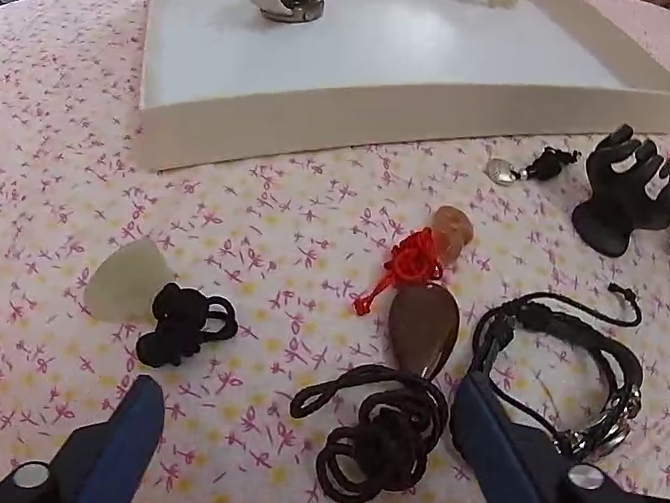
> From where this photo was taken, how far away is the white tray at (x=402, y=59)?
about 26.4cm
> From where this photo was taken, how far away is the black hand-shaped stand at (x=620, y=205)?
about 17.7cm
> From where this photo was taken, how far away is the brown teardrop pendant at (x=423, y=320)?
about 15.0cm
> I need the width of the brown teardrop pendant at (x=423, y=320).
about 2.3cm
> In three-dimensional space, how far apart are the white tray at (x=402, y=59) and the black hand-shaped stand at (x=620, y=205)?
about 15.4cm
